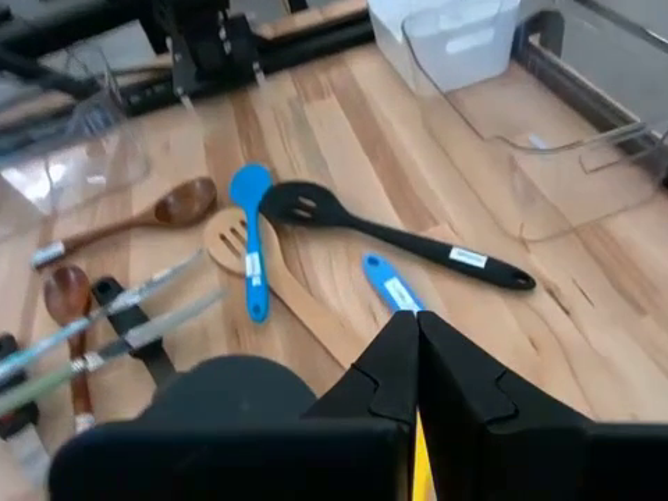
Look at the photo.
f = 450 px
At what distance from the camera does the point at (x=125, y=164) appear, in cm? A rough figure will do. about 55 cm
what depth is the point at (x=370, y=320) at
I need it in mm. about 359 mm
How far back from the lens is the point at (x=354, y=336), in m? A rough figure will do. about 0.35 m
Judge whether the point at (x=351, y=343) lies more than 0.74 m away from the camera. no
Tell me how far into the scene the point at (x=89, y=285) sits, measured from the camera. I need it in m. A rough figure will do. about 0.45 m
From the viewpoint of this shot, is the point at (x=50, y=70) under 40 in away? yes
